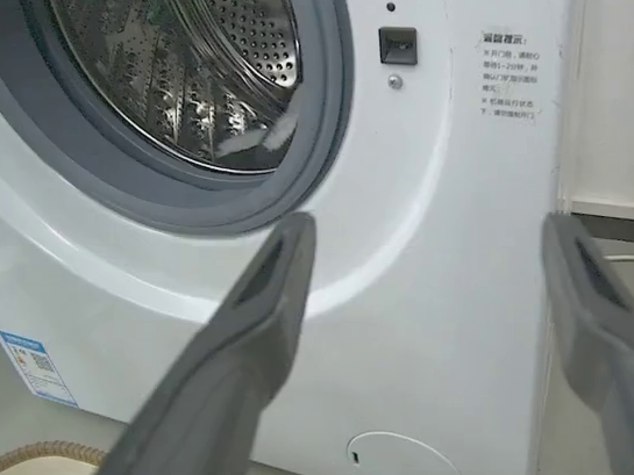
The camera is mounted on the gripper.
How much distance separates the camera from the spot at (485, 332)?
Answer: 0.386 m
How much distance separates the camera from the spot at (213, 272)?
Answer: 0.509 m
How much distance separates the camera from the spot at (568, 5)?
Answer: 0.249 m
How much distance separates the camera from the spot at (50, 92)?
Answer: 0.525 m
How much distance separates the camera from the spot at (31, 148)?
Answer: 0.521 m
How much distance separates the camera from the spot at (197, 164)?
Answer: 0.564 m
